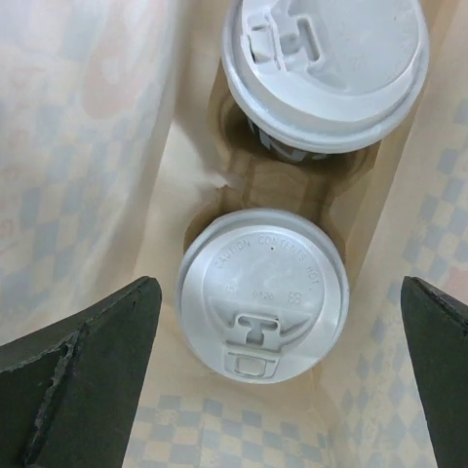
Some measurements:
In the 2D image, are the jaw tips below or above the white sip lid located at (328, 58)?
below

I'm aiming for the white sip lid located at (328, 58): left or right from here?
right

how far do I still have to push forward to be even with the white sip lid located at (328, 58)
approx. 0.079 m

